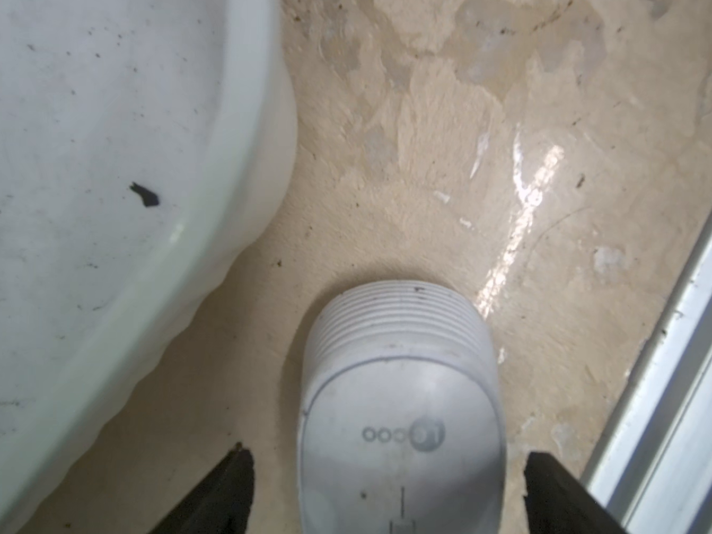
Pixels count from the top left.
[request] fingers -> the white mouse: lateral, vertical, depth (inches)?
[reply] right 0.0, up 0.7, back 0.3
